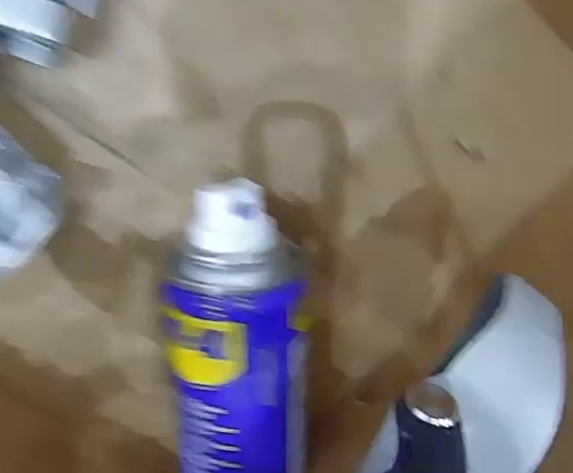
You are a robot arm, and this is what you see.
> Would you say the spray can at 234,374 sits under 10 inches away from the camera? True or false?
true
> Distance of the spot at pixel 333,45 from the lens? Answer in a sentence.
It's 6.5 inches away.
> Let me check the distance from the spot at pixel 223,12 to the spray can at 234,374. Answer in a sentence.
I get 4.3 inches.
> Could you estimate how far the spot at pixel 113,164 is from the camera? Tell me briefly.
Maybe 6.5 inches.
> which one closer to camera, the spot at pixel 60,51 or the spot at pixel 520,202? Answer in a sentence.
The spot at pixel 60,51 is closer to the camera.
